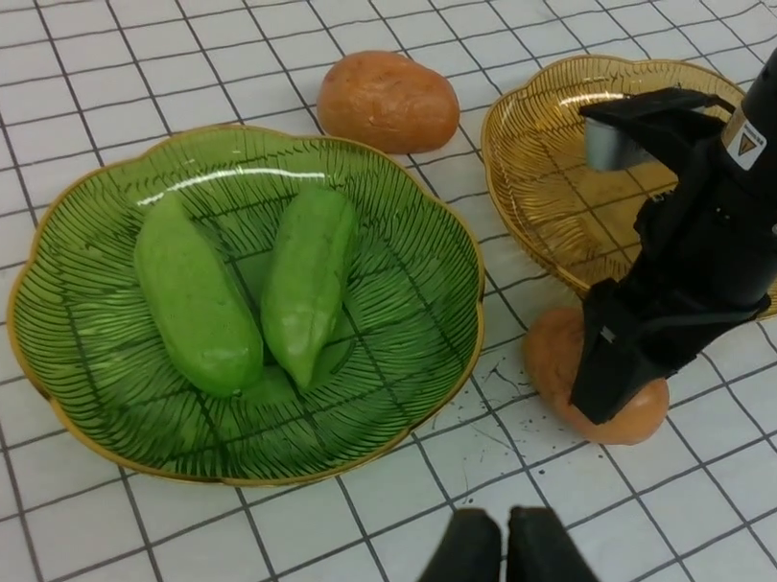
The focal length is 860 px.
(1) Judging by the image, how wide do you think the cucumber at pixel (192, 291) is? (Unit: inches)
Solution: 1.8
